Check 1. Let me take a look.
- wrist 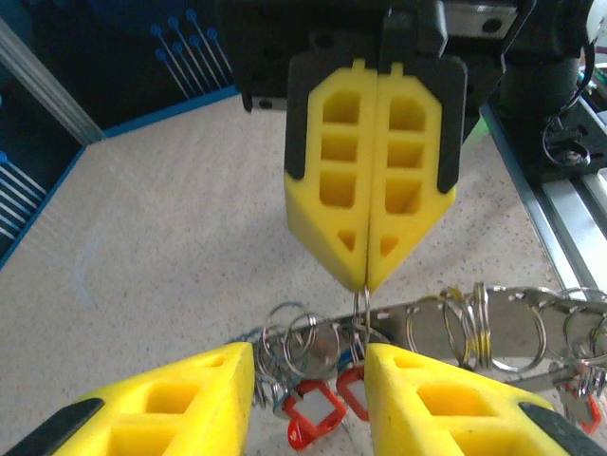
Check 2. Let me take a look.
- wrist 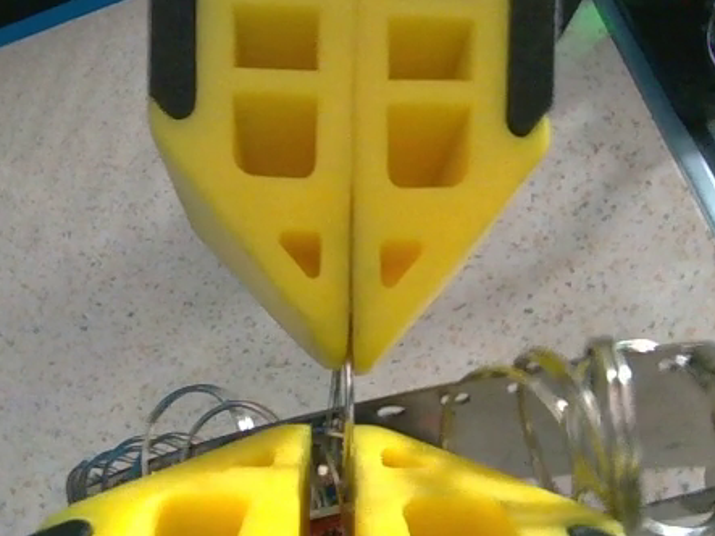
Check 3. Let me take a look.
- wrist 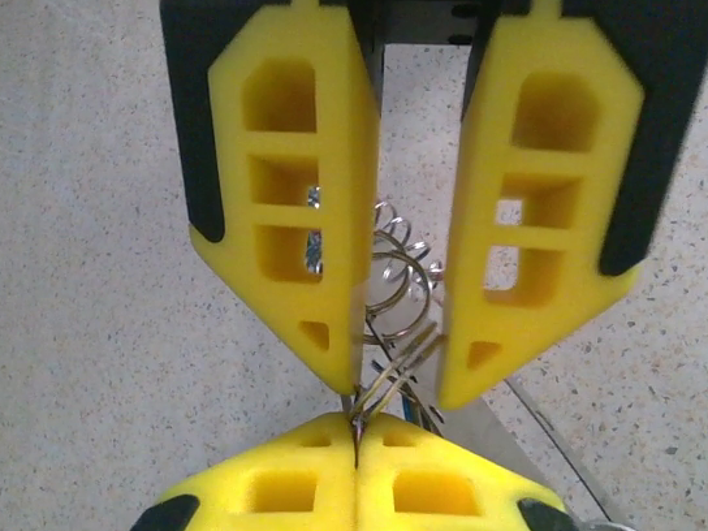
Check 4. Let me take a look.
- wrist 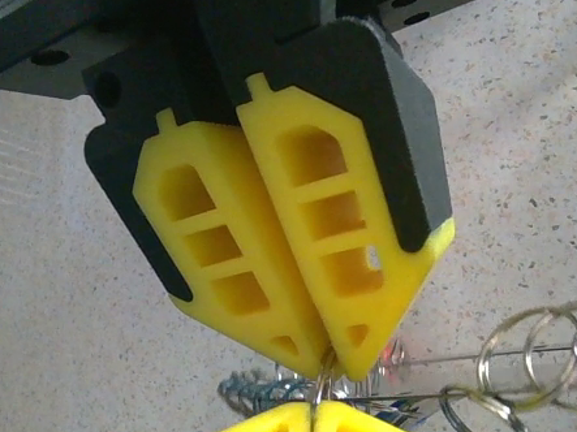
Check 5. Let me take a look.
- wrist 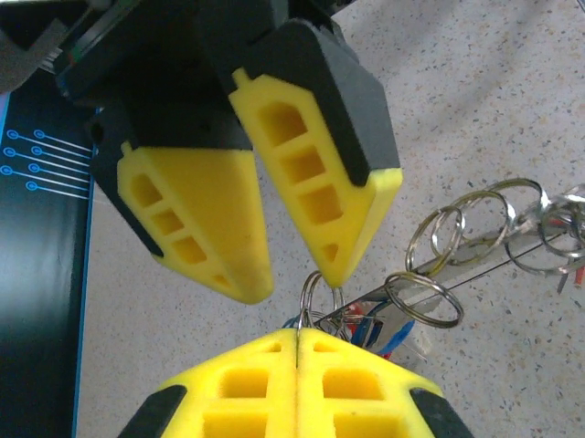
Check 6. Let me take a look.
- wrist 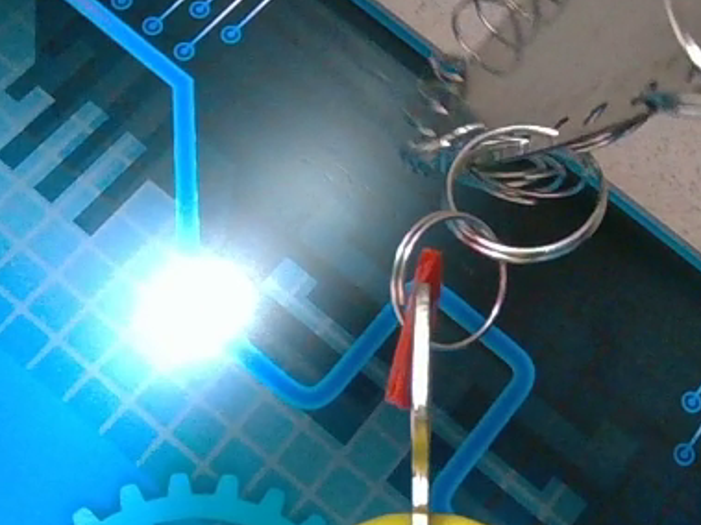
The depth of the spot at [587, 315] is fifty-eight centimetres.
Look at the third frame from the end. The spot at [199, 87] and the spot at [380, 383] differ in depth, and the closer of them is the spot at [199, 87].
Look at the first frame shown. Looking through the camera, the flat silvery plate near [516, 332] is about eleven centimetres away.
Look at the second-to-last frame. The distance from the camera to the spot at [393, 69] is thirty-one centimetres.
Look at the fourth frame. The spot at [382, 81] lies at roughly eight centimetres from the camera.
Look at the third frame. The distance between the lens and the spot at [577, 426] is twenty-six centimetres.
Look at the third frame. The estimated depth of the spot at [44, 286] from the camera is forty-six centimetres.
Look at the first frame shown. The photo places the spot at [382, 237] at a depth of eleven centimetres.
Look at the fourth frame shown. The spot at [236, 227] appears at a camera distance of ten centimetres.
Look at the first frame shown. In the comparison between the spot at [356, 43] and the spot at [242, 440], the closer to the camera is the spot at [242, 440].
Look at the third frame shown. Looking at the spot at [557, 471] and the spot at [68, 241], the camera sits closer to the spot at [557, 471].
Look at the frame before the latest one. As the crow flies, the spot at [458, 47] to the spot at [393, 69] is five centimetres.
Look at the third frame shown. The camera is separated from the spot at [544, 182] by seven centimetres.
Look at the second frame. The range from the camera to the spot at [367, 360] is eight centimetres.
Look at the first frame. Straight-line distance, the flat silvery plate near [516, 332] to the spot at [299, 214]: eight centimetres.
